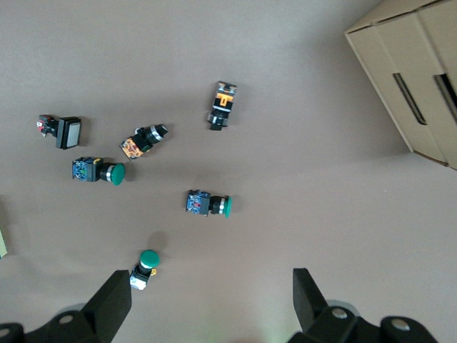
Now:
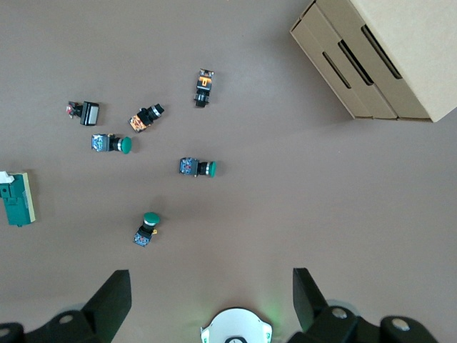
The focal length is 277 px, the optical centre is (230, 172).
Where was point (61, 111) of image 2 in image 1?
[31, 127]
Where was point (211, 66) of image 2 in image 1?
[233, 75]
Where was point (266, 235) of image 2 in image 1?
[286, 279]
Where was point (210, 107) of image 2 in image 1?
[228, 129]
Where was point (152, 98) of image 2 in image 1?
[152, 114]
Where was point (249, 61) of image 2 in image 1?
[284, 72]
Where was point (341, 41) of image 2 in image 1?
[442, 75]
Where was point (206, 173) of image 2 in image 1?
[219, 212]
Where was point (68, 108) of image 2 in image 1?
[40, 125]
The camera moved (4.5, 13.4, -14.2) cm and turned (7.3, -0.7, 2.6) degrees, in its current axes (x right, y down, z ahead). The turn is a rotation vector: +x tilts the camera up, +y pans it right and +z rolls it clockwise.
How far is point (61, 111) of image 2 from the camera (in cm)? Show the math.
Same point in image 1: (31, 127)
Lens distortion: small
With the camera's turn undone = (31, 127) rotated by (-7.3, 0.7, -2.6) degrees = (37, 172)
Parallax in y = 172 − 111 = 61 px
Pixels from centre = 172 − 172 = 0 px
Depth = (focal length × move down − pixels from centre × move ahead) / parallax = (277 × 13.4 − 0 × (-14.2)) / 61 = (3711.8 − 0) / 61 = 3711.8 / 61 = 60.8 cm
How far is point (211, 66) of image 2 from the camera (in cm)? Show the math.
Same point in image 1: (233, 75)
Lens distortion: small
With the camera's turn undone = (233, 75) rotated by (-7.3, 0.7, -2.6) degrees = (233, 113)
Parallax in y = 113 − 66 = 47 px
Pixels from centre = 113 − 172 = -59 px
Depth = (focal length × move down − pixels from centre × move ahead) / parallax = (277 × 13.4 − (-59) × (-14.2)) / 47 = (3711.8 − 837.8) / 47 = 2874 / 47 = 61.1 cm
